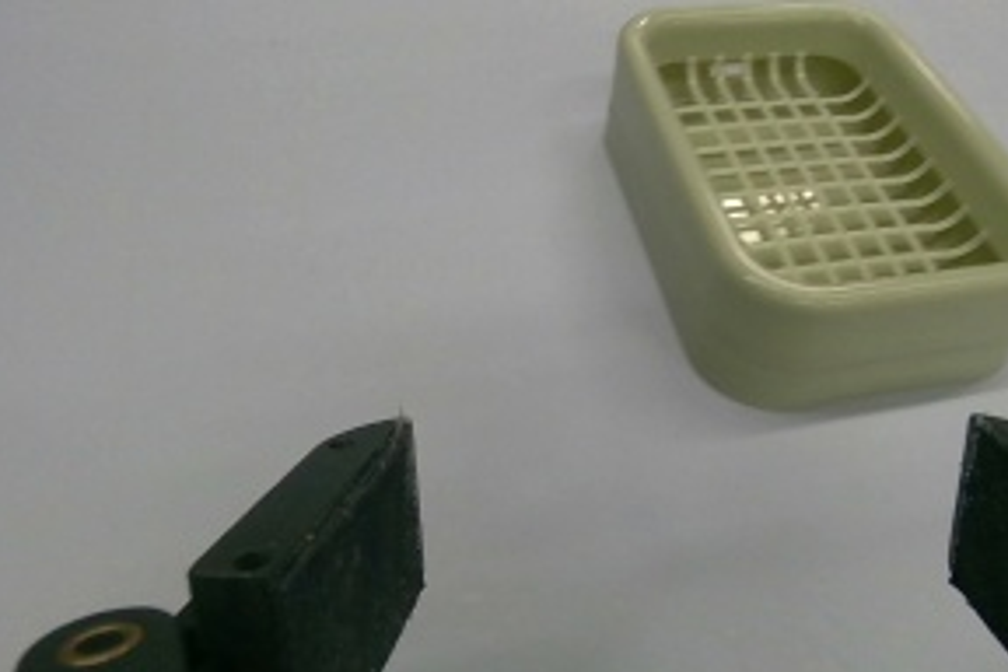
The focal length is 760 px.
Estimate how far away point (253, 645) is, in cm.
6.6
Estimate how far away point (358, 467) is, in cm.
8.4
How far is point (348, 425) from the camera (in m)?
0.166
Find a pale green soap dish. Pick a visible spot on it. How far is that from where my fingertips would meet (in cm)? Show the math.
Where the fingertips would meet: pixel (674, 470), depth ≈ 11.4 cm
Pale green soap dish: pixel (852, 236), depth ≈ 18.9 cm
Forward = object depth - fingertip depth = 18.9 - 11.4 = 7.5 cm
Right of the fingertips ≈ 5.1 cm
Down from the fingertips ≈ -5.3 cm
Straight-line distance = sqrt(forward^2 + right^2 + down^2) = sqrt(7.5^2 + 5.1^2 + (-5.3)^2) = 10.5 cm
